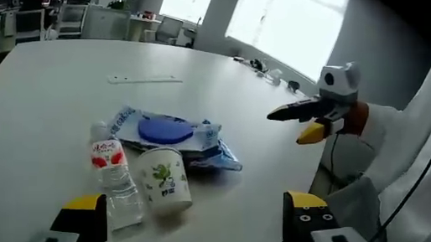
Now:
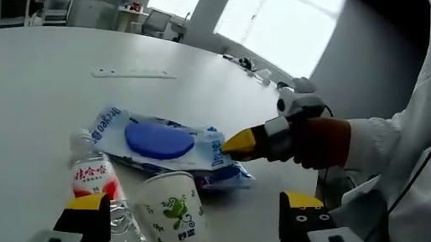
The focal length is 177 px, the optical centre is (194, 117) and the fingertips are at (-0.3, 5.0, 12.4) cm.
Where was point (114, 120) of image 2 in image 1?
[130, 117]
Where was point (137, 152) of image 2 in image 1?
[145, 139]
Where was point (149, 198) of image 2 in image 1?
[144, 165]
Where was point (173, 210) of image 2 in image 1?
[160, 173]
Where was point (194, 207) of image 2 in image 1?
[178, 173]
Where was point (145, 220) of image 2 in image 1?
[140, 182]
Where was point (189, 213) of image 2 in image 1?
[171, 176]
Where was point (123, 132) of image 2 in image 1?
[137, 126]
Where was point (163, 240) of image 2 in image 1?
[151, 197]
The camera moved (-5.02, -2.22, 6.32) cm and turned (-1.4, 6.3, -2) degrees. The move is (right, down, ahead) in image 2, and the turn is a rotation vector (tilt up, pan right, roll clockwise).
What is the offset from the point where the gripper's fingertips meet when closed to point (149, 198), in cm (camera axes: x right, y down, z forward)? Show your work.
Same point in image 1: (144, 165)
Lens distortion: too large to triangulate
Depth by eye ≈ 15.7 cm
Right of the camera ≈ -4.4 cm
Down from the camera ≈ 8.0 cm
Offset = (right, down, depth) - fingertips = (-4.4, 8.0, 15.7) - (-0.3, 5.0, 12.4) = (-4.1, 3.0, 3.3) cm
If I closed now, would that point be between the fingertips? no
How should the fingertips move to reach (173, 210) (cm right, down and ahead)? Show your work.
Same point in image 1: (160, 173)
Lens distortion: too large to triangulate
Depth by eye ≈ 14.9 cm
Right of the camera ≈ -2.0 cm
Down from the camera ≈ 8.7 cm
Offset = (right, down, depth) - fingertips = (-2.0, 8.7, 14.9) - (-0.3, 5.0, 12.4) = (-1.7, 3.7, 2.5) cm
If I closed now, would that point be between the fingertips? no
